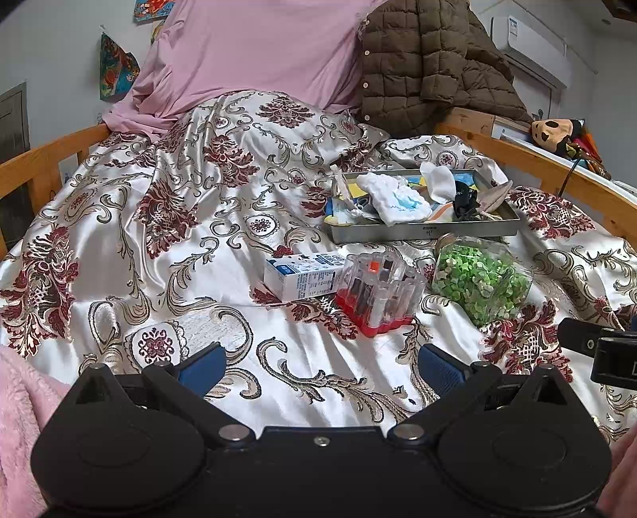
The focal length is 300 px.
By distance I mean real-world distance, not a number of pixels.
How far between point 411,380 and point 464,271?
7.25 inches

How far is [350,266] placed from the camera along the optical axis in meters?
0.349

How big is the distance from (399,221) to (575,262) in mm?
317

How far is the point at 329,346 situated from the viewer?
290 mm

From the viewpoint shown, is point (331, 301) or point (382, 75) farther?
point (382, 75)

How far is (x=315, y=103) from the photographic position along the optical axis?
1.133 meters

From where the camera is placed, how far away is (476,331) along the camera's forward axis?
338 mm

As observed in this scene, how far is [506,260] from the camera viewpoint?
0.366m

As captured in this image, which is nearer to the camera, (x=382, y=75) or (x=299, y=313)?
(x=299, y=313)

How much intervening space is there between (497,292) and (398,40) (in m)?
0.995

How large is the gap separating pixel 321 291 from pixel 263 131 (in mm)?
575

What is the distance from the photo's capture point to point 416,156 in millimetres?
823

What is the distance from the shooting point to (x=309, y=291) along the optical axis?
36.7 cm

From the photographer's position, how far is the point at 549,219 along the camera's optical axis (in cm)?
44.8

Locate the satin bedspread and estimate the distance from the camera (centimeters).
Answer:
(238,238), 43.8 centimeters

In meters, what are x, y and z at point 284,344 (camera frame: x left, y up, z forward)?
(0.037, -0.067, 0.279)

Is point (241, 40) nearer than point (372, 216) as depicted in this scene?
No

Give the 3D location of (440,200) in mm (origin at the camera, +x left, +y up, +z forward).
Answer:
(-225, 142, 525)
